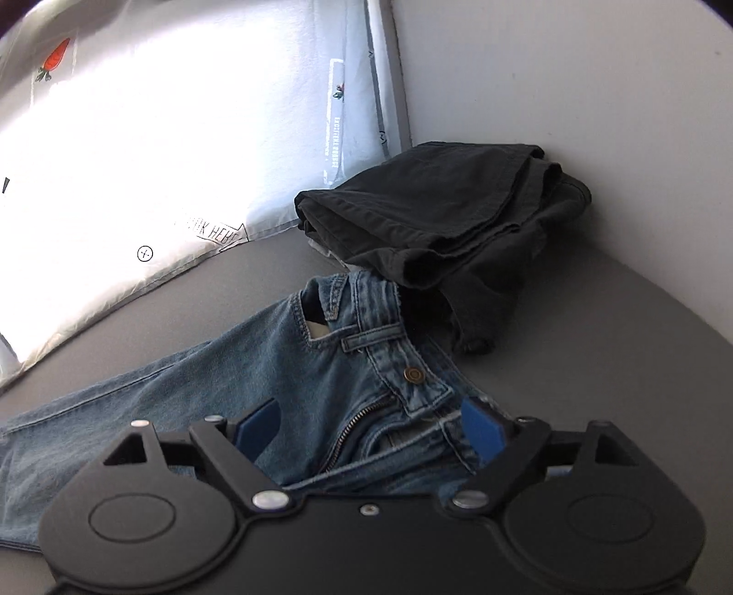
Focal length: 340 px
Q1. Estimate the distance from the camera to the waistband at x=380, y=339.
A1. Roughly 0.277 m from the viewpoint.

Q2. How far apart are the surface at x=108, y=268 and the bright white printed sheet at x=138, y=160 in real space, point to point?
A2. Best guess: 0.189 m.

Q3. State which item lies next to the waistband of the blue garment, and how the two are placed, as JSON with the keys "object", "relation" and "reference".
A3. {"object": "dark folded garment", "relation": "next to", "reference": "waistband of the blue jeans"}

Q4. Depth estimate for the bright white printed sheet at x=138, y=160, please.
A4. It's 0.374 m away.

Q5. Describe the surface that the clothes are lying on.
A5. The clothes are lying on a plain, flat grey surface.

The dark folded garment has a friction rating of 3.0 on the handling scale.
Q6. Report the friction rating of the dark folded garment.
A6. 3.0 on the handling scale

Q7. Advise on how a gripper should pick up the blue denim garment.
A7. Pinch a thick fold of the waistband, keeping clear of the metal button and zip, and lift slowly so that the fabric doesn't snag.

